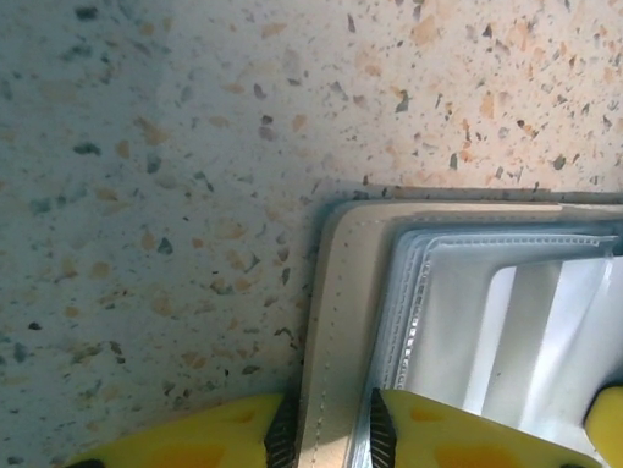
Dragging the white credit card at pixel <618, 313> to the left in the image: away from the centre or toward the centre?
[1] away from the centre
[2] toward the centre
2

To find the white credit card at pixel <618, 313> in a copy of this photo flipped top-to-bottom, should you look on the right or left?
[1] left
[2] right
2

